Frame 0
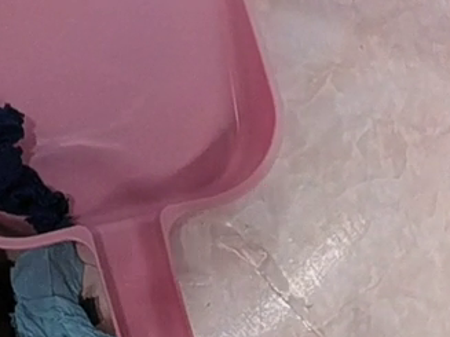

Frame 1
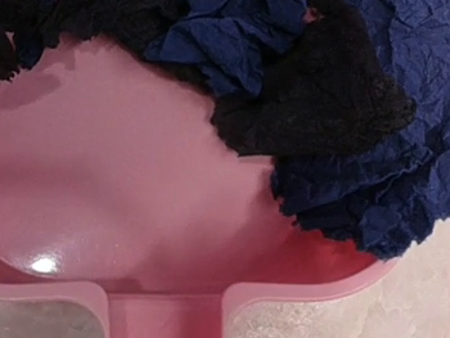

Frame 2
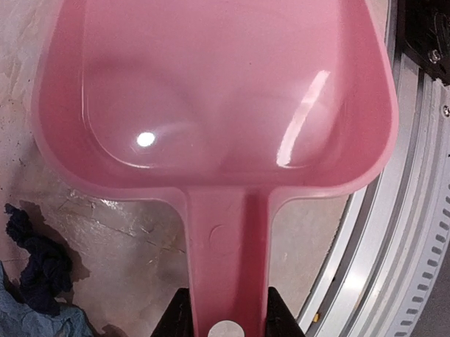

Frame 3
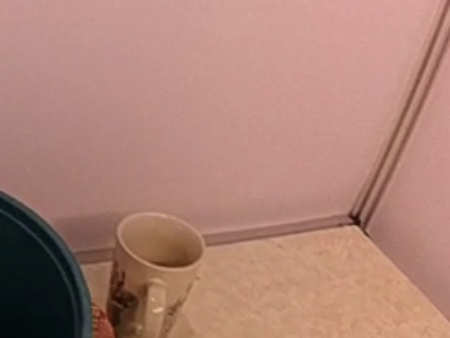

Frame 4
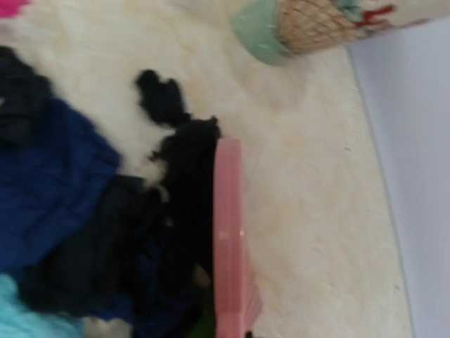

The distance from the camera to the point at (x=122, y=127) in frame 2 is 111 mm.
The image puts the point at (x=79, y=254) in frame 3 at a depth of 751 mm.
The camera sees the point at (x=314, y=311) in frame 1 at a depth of 142 mm.
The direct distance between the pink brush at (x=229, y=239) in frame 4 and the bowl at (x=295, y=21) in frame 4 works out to 151 mm.
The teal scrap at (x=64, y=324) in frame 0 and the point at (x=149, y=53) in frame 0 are 117 mm apart.
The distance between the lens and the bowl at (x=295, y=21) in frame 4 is 205 mm.
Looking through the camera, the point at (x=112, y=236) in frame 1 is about 125 mm away.
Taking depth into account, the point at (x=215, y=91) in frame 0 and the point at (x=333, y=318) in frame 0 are 117 mm apart.
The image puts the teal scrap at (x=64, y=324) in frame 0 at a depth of 171 mm.
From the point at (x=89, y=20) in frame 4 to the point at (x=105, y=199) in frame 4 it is 95 mm.
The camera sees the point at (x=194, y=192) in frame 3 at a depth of 818 mm.
